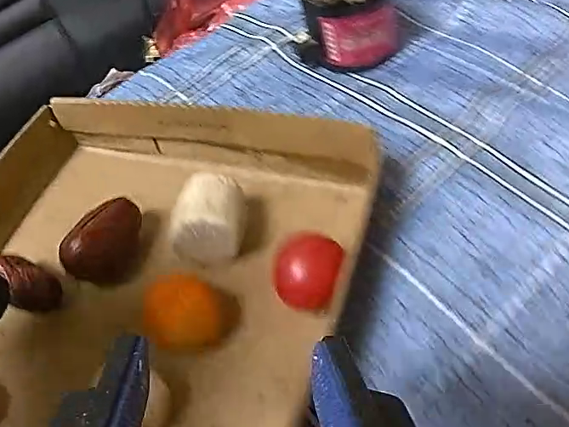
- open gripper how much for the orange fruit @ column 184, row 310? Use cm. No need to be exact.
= 3
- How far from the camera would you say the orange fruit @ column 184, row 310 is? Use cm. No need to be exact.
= 20
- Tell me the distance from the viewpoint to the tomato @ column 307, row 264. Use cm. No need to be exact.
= 20
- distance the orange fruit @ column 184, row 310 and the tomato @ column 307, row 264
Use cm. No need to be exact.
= 5
